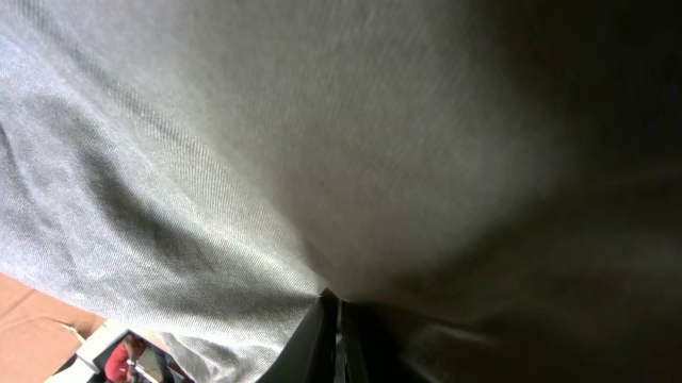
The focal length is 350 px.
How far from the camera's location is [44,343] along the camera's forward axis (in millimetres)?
703

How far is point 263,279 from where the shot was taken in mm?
114

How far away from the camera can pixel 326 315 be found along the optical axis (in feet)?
0.27

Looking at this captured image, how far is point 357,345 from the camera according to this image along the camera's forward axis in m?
0.07

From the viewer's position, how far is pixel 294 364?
5.9cm

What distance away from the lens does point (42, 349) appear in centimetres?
70.1

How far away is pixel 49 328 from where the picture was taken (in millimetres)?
706

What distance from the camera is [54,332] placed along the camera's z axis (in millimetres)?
715

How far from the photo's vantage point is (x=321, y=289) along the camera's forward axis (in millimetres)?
106
